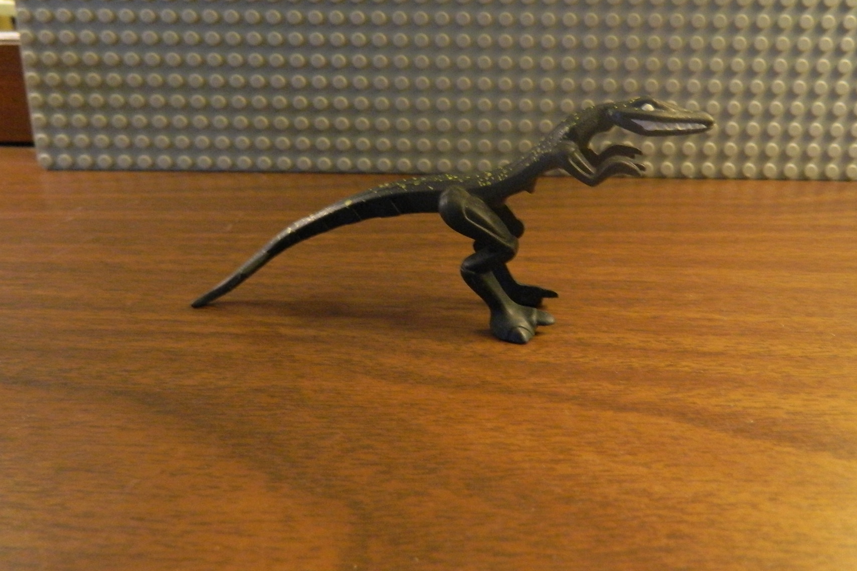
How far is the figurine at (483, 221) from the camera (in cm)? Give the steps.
Edges: (192, 306), (710, 116)
Physical size ≈ 11.5 cm
Apparent size = √((710 − 192)² + (306 − 116)²) = 552 px
Focal length ≈ 740 px
Distance from the camera = focal length × physical size / apparent size = 740 × 11.5 / 552 = 15.4 cm
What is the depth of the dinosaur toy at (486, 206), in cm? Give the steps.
Edges: (193, 305), (708, 113)
Physical size ≈ 11.4 cm
Apparent size = √((708 − 193)² + (305 − 113)²) = 550 px
Distance from the camera = focal length × physical size / apparent size = 740 × 11.4 / 550 = 15.3 cm
